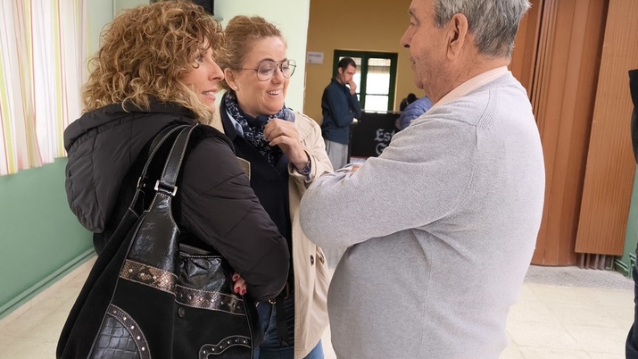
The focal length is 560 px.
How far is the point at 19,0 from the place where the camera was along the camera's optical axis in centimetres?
284

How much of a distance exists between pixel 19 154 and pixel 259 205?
2410 millimetres

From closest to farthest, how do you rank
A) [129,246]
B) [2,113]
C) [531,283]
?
[129,246] → [2,113] → [531,283]

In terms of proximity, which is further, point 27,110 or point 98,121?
point 27,110

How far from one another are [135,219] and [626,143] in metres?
4.30

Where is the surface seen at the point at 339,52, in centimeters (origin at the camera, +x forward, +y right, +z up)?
(946, 35, 216)

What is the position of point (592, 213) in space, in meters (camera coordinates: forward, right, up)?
(4.42, 2.15, -0.27)

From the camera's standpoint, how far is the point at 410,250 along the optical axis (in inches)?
38.5

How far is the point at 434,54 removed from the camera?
1.03m

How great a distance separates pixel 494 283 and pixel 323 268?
619 mm

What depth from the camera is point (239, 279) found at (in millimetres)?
1024

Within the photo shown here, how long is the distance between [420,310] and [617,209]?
13.3ft

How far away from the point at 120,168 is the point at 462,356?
0.70 meters

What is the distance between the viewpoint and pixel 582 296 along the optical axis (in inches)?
156

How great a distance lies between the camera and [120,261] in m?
0.92

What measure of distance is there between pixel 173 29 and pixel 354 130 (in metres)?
5.72

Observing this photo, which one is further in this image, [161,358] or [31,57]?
[31,57]

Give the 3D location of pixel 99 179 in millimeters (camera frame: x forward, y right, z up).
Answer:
(1024, -407, 1)

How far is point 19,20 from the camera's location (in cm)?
286

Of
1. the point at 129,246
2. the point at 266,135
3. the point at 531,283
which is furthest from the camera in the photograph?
the point at 531,283

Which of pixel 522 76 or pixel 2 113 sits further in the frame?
pixel 522 76

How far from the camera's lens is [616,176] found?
4360 mm

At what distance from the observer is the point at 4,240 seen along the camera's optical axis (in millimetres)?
2903
